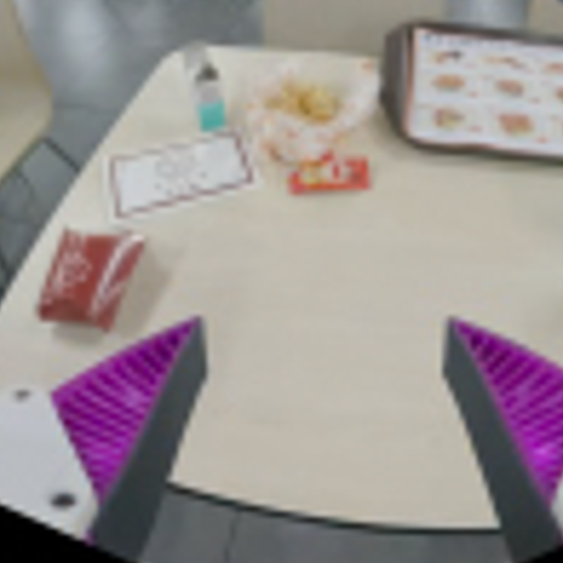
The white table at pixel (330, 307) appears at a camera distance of 435mm.
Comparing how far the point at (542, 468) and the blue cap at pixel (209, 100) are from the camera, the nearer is the point at (542, 468).
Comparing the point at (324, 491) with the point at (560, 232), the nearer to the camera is the point at (324, 491).
